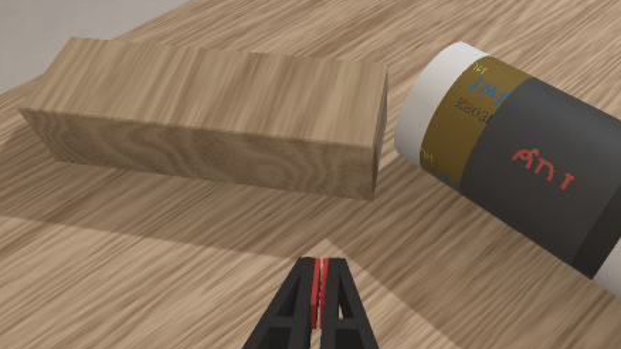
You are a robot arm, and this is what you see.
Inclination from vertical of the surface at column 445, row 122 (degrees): 41
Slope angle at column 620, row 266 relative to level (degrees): 74
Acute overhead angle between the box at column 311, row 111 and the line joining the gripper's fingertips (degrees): 9
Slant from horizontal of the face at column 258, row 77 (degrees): 0
